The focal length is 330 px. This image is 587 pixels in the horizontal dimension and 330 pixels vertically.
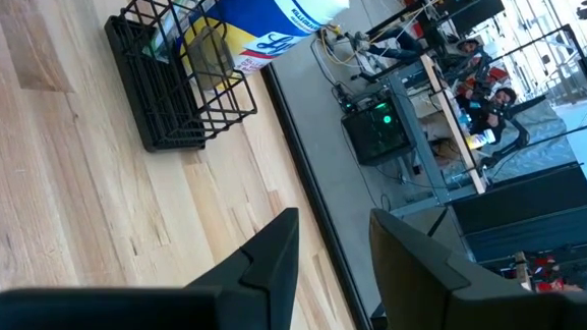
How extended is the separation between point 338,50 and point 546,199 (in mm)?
3458

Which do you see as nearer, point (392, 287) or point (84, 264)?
point (392, 287)

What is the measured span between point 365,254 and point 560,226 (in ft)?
11.160

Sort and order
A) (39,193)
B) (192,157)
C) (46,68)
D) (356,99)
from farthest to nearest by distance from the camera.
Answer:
1. (356,99)
2. (192,157)
3. (46,68)
4. (39,193)

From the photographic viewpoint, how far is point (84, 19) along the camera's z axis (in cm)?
34.9

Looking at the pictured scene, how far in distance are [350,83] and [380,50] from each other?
1.640 ft

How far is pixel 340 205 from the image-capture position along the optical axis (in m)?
2.519

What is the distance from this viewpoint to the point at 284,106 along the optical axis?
579 mm

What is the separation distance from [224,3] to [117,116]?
17.0cm

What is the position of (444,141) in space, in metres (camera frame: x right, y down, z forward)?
(1.370, -0.217, 2.954)

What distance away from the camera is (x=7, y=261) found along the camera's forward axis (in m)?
0.235

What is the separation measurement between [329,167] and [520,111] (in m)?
2.768

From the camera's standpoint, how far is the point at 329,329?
48.5 cm

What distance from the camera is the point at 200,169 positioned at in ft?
1.320

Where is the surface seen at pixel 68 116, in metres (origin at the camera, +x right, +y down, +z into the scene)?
(-0.203, -0.044, 0.301)

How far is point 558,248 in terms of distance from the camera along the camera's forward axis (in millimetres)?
4238

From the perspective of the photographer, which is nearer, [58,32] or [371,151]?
[58,32]

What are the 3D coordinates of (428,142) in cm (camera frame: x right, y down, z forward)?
(123.4, -20.9, 296.5)

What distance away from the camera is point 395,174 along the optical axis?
342.8cm

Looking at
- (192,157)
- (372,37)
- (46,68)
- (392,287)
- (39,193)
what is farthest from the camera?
(372,37)

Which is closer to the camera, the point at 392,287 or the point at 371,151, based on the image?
the point at 392,287

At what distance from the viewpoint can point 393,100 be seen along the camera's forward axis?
115.77 inches

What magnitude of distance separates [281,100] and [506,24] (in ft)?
13.679
